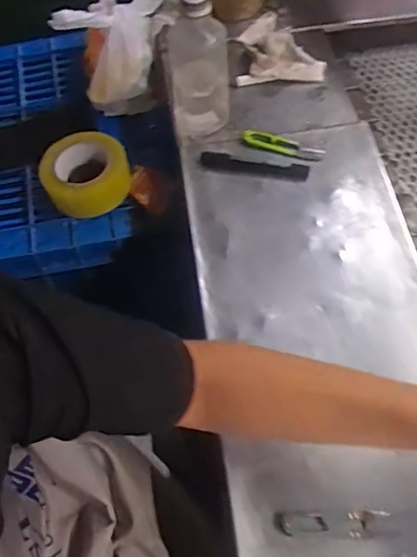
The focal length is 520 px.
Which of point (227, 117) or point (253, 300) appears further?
point (227, 117)

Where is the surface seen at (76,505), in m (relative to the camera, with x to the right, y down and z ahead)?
(-0.135, 0.232, 0.523)

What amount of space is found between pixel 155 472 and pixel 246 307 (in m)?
0.204

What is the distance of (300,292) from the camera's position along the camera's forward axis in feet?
1.856

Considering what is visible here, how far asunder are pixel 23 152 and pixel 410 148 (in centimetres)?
61.5

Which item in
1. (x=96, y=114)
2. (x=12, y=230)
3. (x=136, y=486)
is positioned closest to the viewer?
(x=136, y=486)

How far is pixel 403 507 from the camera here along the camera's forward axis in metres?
0.484

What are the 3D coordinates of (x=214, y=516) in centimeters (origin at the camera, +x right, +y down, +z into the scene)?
(0.6, 25.2, 55.0)

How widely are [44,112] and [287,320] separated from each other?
0.567 meters

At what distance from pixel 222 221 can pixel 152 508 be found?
0.329 m

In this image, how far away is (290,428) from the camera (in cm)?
38.9

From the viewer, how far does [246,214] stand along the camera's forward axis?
24.02 inches

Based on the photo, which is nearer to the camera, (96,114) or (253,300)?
(253,300)

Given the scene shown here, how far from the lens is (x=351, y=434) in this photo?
1.246ft

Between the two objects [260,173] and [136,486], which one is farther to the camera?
[260,173]

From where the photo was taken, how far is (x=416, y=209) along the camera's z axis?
25.84 inches

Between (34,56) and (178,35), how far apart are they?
0.416 meters

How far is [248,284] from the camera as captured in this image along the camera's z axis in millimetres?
567

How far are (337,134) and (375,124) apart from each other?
0.093 metres

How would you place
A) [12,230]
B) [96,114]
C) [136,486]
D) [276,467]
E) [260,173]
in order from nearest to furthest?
[276,467]
[136,486]
[260,173]
[12,230]
[96,114]

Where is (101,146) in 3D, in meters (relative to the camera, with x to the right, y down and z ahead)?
(-0.157, -0.192, 0.744)

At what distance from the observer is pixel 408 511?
1.583 feet

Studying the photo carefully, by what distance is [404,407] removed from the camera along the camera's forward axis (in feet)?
1.176
